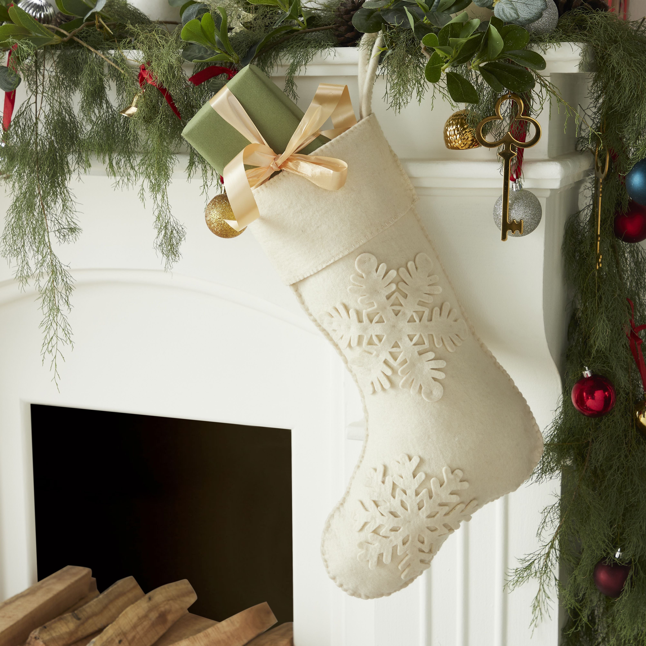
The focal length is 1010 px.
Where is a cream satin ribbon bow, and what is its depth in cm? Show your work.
Position in the image: (287, 159)
Edges: (225, 183), (351, 108)
Span in the image = sqrt((351 - 225)^2 + (183 - 108)^2) = 147 px
Physical span ≈ 13.7 cm
Distance from the camera = focal length * physical span / span in the image = 1010 * 13.7 / 147 = 94.1 cm
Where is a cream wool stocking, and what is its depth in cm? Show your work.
Position in the image: (393, 360)
Edges: (362, 50), (428, 566)
Span in the image = sqrt((428 - 362)^2 + (566 - 50)^2) = 520 px
Physical span ≈ 50.3 cm
Distance from the camera = focal length * physical span / span in the image = 1010 * 50.3 / 520 = 97.7 cm
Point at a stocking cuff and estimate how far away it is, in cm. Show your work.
Position in the image: (333, 214)
Edges: (268, 255), (396, 155)
Span in the image = sqrt((396 - 268)^2 + (255 - 155)^2) = 162 px
Physical span ≈ 15.4 cm
Distance from the camera = focal length * physical span / span in the image = 1010 * 15.4 / 162 = 96.0 cm
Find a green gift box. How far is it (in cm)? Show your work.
Position in the image: (259, 112)
Edges: (187, 140), (296, 105)
Span in the image = sqrt((296 - 187)^2 + (140 - 105)^2) = 114 px
Physical span ≈ 11.0 cm
Distance from the camera = focal length * physical span / span in the image = 1010 * 11.0 / 114 = 97.5 cm
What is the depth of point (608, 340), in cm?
103.0
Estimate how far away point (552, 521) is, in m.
1.094
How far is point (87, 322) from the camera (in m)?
1.319
